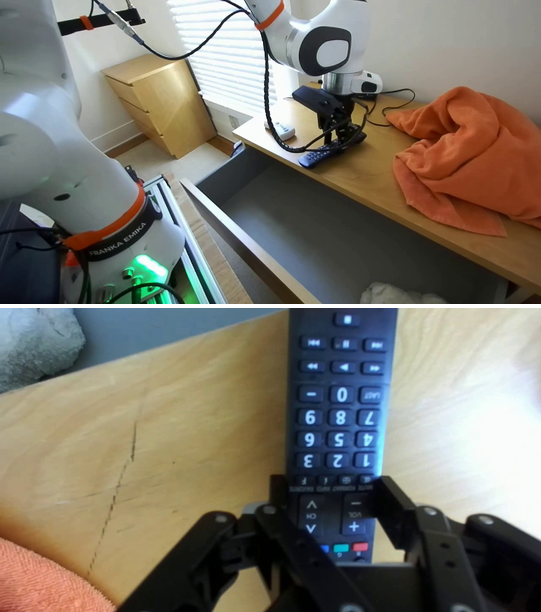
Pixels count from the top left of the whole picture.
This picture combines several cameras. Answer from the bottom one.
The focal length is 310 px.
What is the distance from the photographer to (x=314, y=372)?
14.0 cm

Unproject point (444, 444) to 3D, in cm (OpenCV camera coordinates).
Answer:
(10.0, -1.0, 18.0)

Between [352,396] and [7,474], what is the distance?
19.8 cm

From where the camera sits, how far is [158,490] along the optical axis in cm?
18.4

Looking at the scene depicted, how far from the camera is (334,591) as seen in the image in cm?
7.4

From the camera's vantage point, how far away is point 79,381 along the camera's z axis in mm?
169

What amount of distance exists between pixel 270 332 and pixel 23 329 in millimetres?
303

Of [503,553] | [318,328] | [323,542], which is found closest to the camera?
[503,553]

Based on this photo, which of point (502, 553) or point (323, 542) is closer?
point (502, 553)

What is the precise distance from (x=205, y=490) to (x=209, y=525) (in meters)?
0.075

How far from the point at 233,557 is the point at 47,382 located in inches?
5.67

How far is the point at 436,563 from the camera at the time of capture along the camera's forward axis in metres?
0.087

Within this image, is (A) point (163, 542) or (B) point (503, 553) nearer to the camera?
(B) point (503, 553)

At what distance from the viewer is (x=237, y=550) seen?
11.5 centimetres

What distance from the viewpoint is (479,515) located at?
0.121 meters

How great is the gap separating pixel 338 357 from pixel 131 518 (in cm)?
14.9

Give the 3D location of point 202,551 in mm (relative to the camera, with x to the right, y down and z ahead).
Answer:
(-22, 28, 98)

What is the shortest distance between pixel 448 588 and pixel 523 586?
45 mm

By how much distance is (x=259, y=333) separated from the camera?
164mm

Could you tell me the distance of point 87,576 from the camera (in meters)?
0.197

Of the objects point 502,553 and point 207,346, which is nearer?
point 502,553

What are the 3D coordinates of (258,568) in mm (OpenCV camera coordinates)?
(-6, 42, 123)

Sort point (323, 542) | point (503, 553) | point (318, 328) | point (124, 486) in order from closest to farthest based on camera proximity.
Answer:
point (503, 553) → point (318, 328) → point (323, 542) → point (124, 486)
